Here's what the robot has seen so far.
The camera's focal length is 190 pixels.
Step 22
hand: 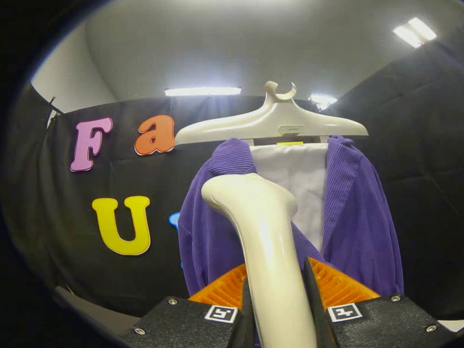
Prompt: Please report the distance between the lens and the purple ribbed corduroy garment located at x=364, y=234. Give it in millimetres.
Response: ~220 mm

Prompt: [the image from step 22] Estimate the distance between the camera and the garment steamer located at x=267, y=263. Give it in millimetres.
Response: ~105 mm

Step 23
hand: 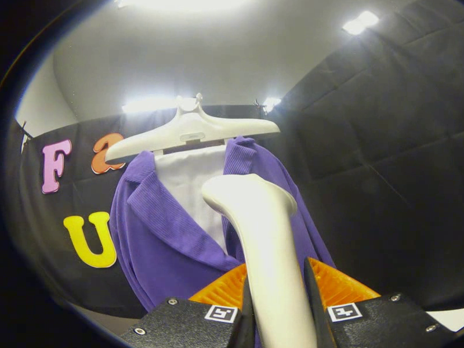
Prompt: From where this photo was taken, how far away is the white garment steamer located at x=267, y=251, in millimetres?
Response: ~109 mm

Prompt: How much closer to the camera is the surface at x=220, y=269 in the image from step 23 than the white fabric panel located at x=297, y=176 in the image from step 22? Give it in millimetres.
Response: 40 mm

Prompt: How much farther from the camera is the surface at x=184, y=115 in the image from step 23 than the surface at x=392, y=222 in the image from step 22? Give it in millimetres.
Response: 131 mm

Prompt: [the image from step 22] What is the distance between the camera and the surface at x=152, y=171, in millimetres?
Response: ~814 mm

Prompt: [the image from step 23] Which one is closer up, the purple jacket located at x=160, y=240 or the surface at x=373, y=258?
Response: The purple jacket located at x=160, y=240

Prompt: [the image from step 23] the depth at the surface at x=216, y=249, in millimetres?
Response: ~253 mm

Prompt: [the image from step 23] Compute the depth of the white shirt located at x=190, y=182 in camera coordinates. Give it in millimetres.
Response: ~315 mm

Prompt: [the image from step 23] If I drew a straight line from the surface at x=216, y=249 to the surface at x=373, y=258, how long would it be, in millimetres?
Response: ~633 mm

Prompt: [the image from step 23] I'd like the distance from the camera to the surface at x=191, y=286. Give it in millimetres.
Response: ~232 mm

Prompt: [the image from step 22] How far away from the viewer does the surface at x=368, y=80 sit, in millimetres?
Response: ~672 mm

